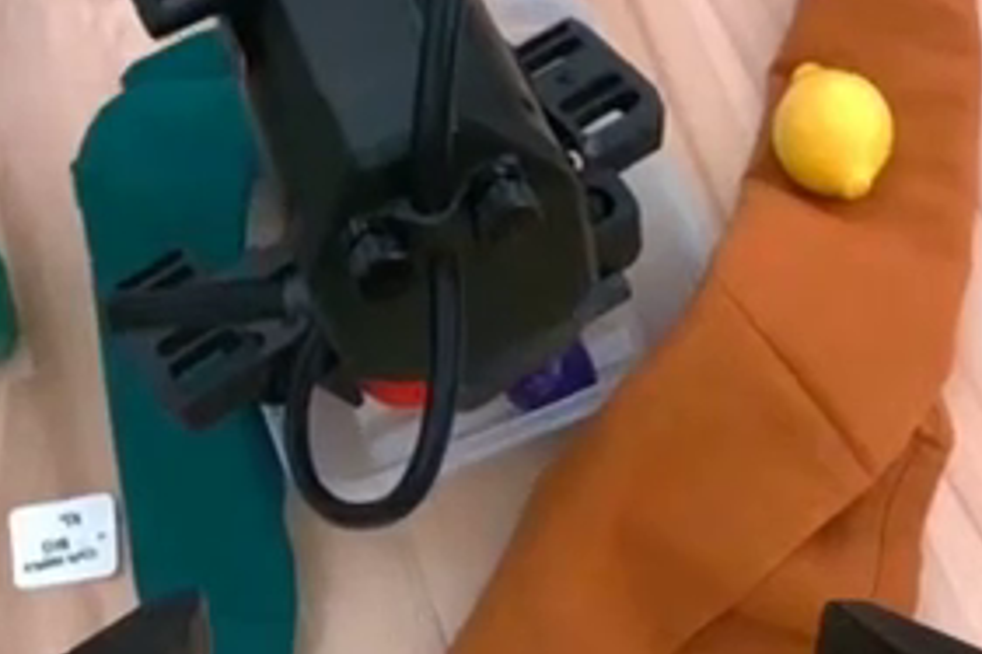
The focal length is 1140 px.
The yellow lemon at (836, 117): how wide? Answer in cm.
about 4.4 centimetres
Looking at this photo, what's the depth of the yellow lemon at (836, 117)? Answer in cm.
about 43.3 centimetres
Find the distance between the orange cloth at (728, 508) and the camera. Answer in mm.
about 389 millimetres
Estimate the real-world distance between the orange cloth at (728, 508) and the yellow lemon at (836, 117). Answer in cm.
about 16.4 centimetres
